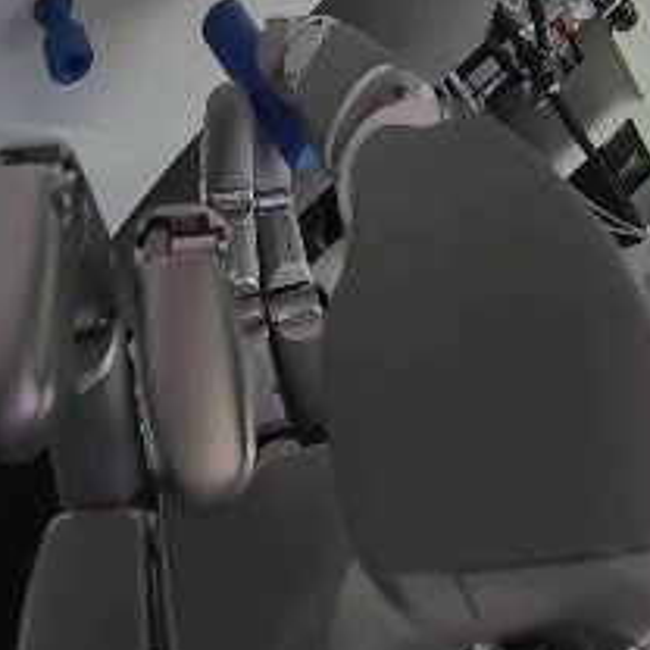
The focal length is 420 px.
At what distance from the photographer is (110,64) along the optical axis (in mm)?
131

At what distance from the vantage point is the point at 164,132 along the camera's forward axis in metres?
0.202

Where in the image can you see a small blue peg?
(248,79)

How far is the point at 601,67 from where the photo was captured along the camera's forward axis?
124.2 centimetres

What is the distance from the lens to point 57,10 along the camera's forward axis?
9.0 centimetres

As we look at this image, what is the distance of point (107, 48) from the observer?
0.407 feet

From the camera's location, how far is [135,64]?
0.141 meters

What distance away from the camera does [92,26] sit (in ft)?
0.362

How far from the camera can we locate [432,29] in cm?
37.6
